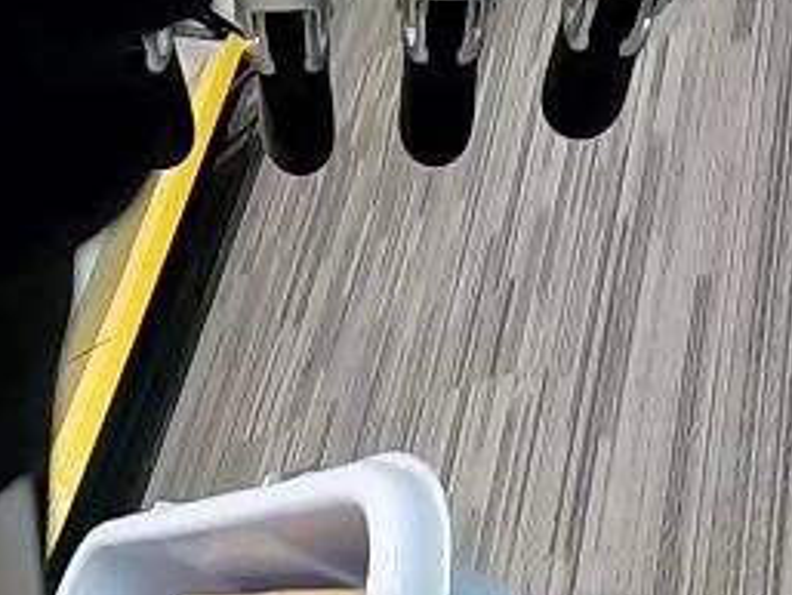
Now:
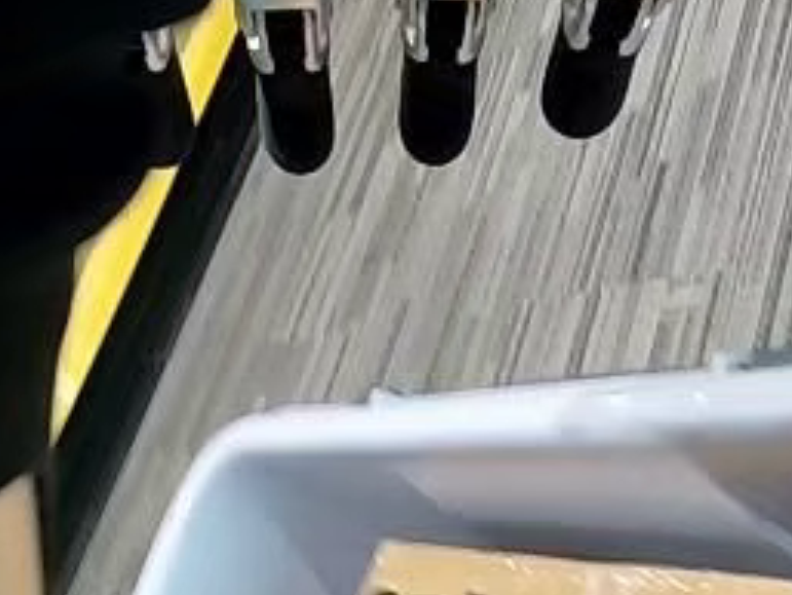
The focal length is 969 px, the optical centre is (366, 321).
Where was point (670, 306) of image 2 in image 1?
[515, 396]
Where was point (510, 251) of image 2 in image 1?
[406, 357]
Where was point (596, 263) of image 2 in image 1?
[466, 364]
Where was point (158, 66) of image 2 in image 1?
on the gripper
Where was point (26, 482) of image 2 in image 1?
on the gripper
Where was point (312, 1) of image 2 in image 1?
on the gripper
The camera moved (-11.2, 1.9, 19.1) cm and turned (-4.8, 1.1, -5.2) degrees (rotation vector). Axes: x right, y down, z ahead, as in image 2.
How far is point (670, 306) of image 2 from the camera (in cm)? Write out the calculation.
In image 1: (515, 396)
Lens distortion: small
Corrected for the turn = (515, 396) rotated by (4.8, -1.1, 5.2) degrees = (492, 327)
Disparity in x = 492 - 670 = -178 px
Pixels from centre = 492 - 366 = 126 px
Depth = (focal length * move right - pixels from centre * move ahead) / disparity = (969 * (-11.2) - 126 * 19.1) / (-178) = (-10852.8 - 2406.6) / (-178) = -13259.4 / (-178) = 74.5 cm
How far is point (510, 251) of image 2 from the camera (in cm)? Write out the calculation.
In image 1: (406, 357)
Lens distortion: small
Corrected for the turn = (406, 357) rotated by (4.8, -1.1, 5.2) degrees = (388, 279)
Disparity in x = 388 - 510 = -122 px
Pixels from centre = 388 - 366 = 22 px
Depth = (focal length * move right - pixels from centre * move ahead) / disparity = (969 * (-11.2) - 22 * 19.1) / (-122) = (-10852.8 - 420.2) / (-122) = -11273 / (-122) = 92.4 cm
